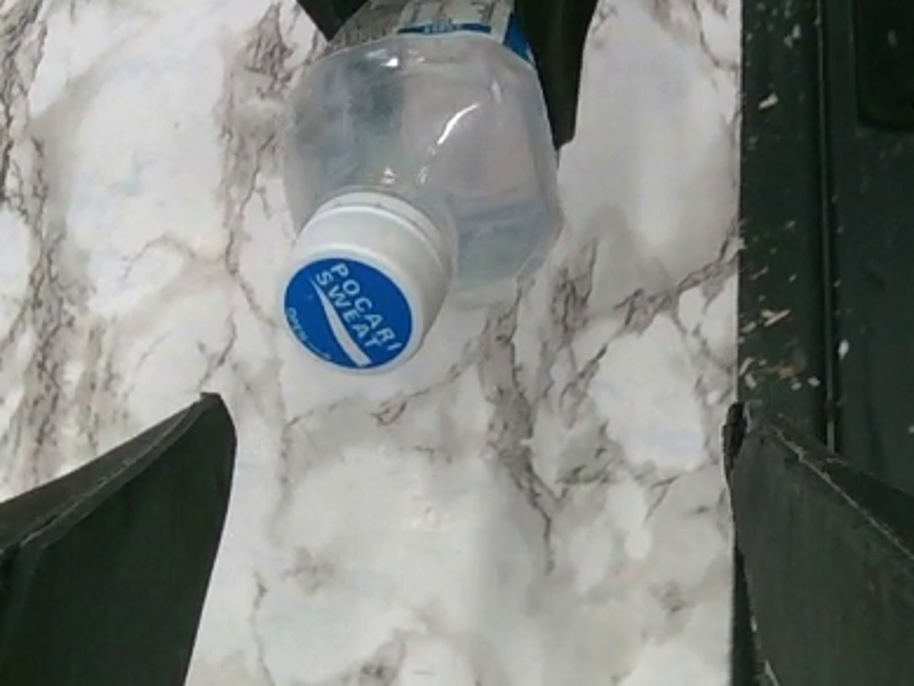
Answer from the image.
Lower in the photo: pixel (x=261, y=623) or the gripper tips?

Pixel (x=261, y=623).

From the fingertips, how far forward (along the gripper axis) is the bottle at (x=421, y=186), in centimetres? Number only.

5.8

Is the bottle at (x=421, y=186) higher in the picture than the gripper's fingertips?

Yes.

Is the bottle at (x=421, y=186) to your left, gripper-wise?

Yes.

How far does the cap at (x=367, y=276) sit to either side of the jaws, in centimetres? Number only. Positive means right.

-2.1

